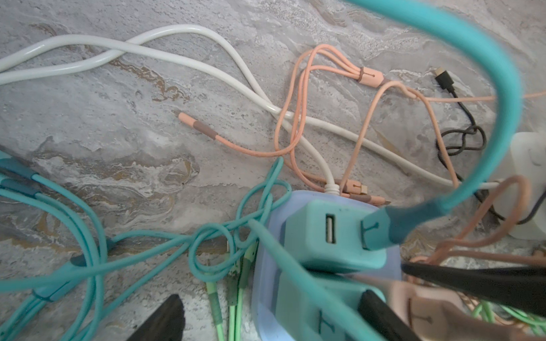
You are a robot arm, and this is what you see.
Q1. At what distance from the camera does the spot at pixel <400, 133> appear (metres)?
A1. ~0.227 metres

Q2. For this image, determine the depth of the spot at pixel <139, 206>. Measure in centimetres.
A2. ~15.5 centimetres

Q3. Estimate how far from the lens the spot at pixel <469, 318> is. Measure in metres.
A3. ~0.100 metres

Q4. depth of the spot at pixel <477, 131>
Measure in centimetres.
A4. ~25.6 centimetres

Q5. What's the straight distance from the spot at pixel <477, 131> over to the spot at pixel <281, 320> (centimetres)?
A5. ~29.2 centimetres

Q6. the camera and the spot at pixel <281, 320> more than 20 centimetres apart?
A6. no

